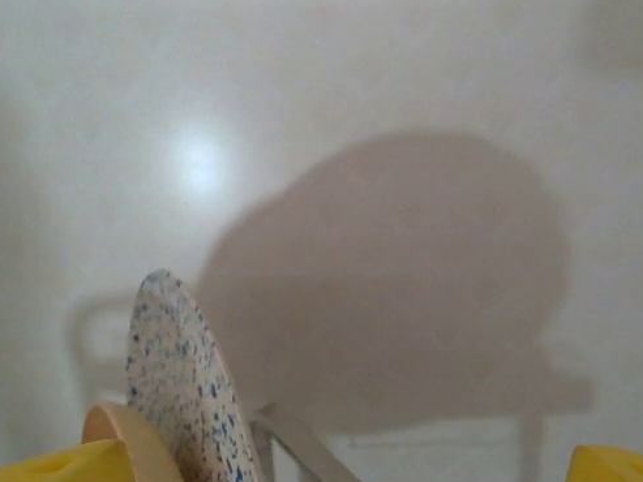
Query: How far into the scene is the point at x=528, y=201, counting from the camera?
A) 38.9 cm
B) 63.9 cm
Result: A
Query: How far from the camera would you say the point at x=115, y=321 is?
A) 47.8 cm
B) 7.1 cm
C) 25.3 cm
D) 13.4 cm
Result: A
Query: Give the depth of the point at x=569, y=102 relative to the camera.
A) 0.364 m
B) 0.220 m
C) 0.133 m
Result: A
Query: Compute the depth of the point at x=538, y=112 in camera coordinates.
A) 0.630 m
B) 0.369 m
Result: B
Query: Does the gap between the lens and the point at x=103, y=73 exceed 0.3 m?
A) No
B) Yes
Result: B
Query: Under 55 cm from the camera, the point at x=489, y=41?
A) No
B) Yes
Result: B
